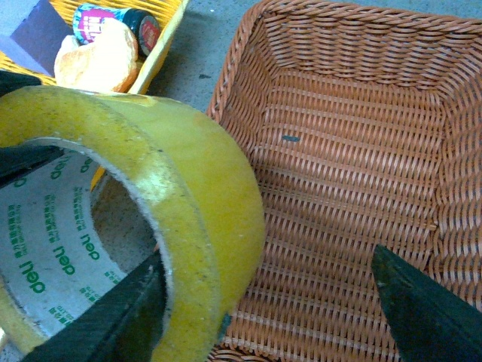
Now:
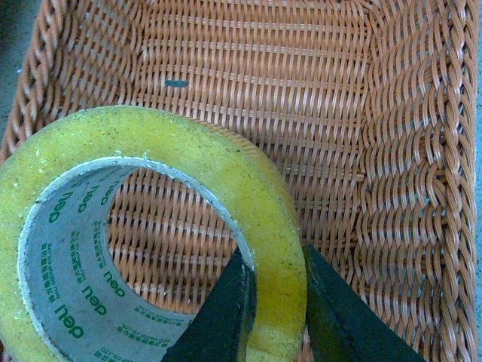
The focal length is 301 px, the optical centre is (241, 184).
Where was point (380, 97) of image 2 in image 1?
[453, 167]
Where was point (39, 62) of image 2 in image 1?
[212, 117]
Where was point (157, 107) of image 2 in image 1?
[273, 154]
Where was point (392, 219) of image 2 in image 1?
[462, 263]
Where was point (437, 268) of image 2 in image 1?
out of view
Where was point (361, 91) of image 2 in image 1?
[435, 160]
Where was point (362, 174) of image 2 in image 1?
[435, 225]
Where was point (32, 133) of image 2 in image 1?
hidden
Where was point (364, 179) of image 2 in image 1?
[436, 229]
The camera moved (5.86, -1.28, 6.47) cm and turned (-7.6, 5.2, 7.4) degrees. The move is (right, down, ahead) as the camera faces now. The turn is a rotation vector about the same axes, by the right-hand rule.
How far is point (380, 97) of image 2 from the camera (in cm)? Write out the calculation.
In image 1: (453, 167)
Lens distortion: small
Corrected for the turn = (453, 167) rotated by (7.6, -5.2, -7.4) degrees = (412, 104)
Shift in x = 412 - 380 = 32 px
Pixels from centre = 412 - 241 = 171 px
Depth = (focal length * move right - pixels from centre * move ahead) / shift = (301 * 5.86 - 171 * 6.47) / 32 = (1763.86 - 1106.37) / 32 = 657.49 / 32 = 20.5 cm
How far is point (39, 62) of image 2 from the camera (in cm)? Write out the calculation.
In image 1: (212, 117)
Lens distortion: small
Corrected for the turn = (212, 117) rotated by (7.6, -5.2, -7.4) degrees = (171, 79)
Shift in x = 171 - 39 = 132 px
Pixels from centre = 171 - 241 = -70 px
Depth = (focal length * move right - pixels from centre * move ahead) / shift = (301 * 5.86 - (-70) * 6.47) / 132 = (1763.86 - (-452.9)) / 132 = 2216.76 / 132 = 16.8 cm
